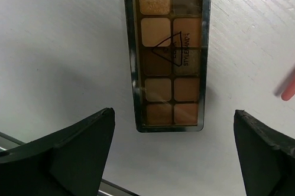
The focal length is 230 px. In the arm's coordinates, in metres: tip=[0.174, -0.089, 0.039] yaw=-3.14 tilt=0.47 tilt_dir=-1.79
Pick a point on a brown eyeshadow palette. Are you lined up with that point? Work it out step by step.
Brown eyeshadow palette: pixel (170, 38)
Where the gripper would land: (170, 97)
Error right in the picture ≈ 0.000 m
Error up in the picture ≈ 0.044 m
Picture right, in the arm's axes = (cos(yaw), sin(yaw)) = (cos(-3.14), sin(-3.14)) = (-1.000, -0.002)
Picture up, in the arm's axes = (-sin(yaw), cos(yaw)) = (0.002, -1.000)
Move = error right × picture right + error up × picture up = 0.000 × (-1.000, -0.002) + 0.044 × (0.002, -1.000) = (0.000, -0.044) m
Goal = tip + move = (0.174, -0.089) + (0.000, -0.044) = (0.174, -0.133) m
Length of the move = √(0.000² + (-0.044)²) = 0.044 m
Lined up (within 0.02 m)? 0.044 ≥ 0.02, so no
